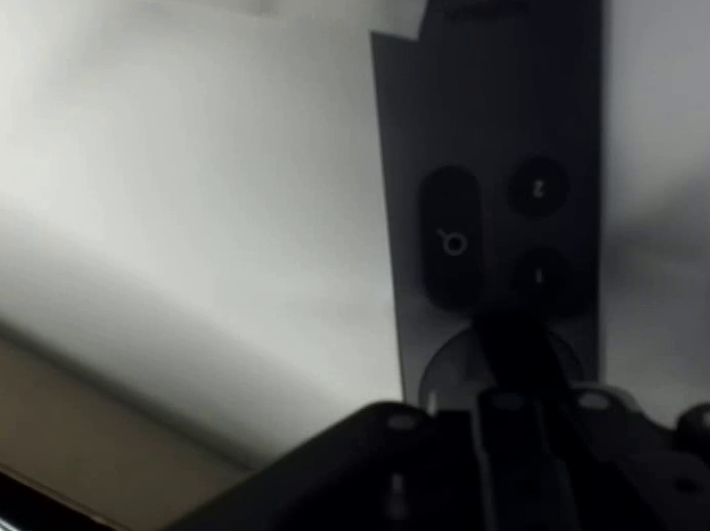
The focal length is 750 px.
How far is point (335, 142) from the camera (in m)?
0.159
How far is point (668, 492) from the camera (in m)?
0.096
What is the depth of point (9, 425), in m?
0.149
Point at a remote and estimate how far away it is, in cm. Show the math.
Location: (494, 107)
Edge pixels: (383, 175), (602, 159)
Size in the image = sqrt((602 - 383)**2 + (175 - 159)**2) = 220 px
Real size ~ 4.6 cm
Distance from the camera = focal length * real size / size in the image = 750 * 4.6 / 220 = 15.7 cm
